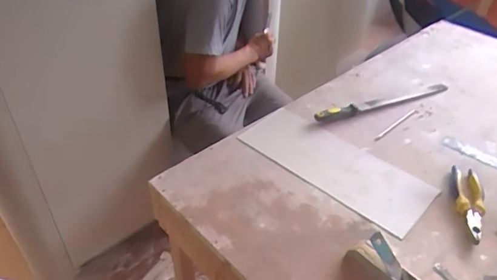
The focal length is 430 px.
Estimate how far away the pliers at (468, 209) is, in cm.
83.2
